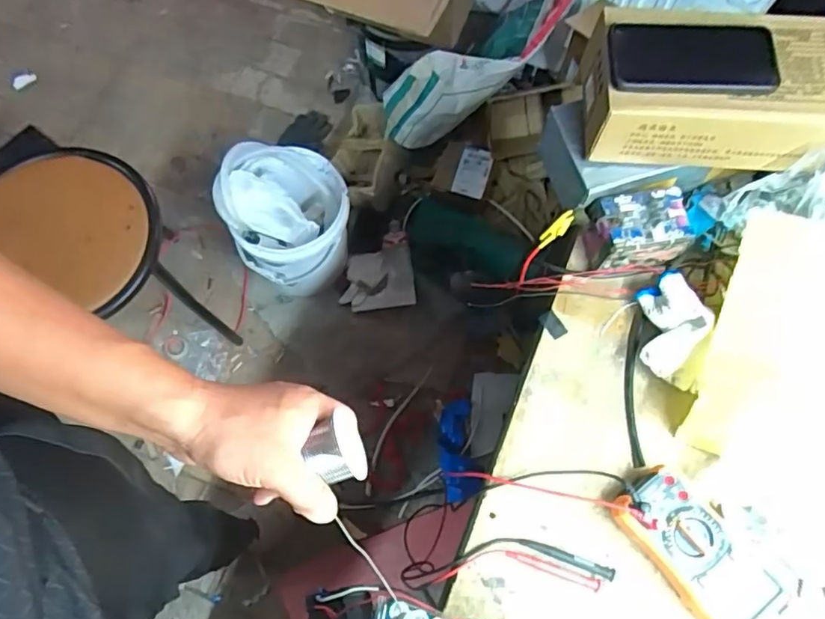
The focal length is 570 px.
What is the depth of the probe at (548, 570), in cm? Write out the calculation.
Edge pixels: (505, 551), (601, 586)
Real size: about 10.4 cm
Size in pixels = sqrt((601 - 505)^2 + (586 - 551)^2) = 102 px
Depth = focal length * real size / size in pixels = 570 * 10.4 / 102 = 58.1 cm
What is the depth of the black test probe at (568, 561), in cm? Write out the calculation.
Edge pixels: (520, 541), (615, 576)
Real size: about 10.5 cm
Size in pixels = sqrt((615 - 520)^2 + (576 - 541)^2) = 101 px
Depth = focal length * real size / size in pixels = 570 * 10.5 / 101 = 59.3 cm
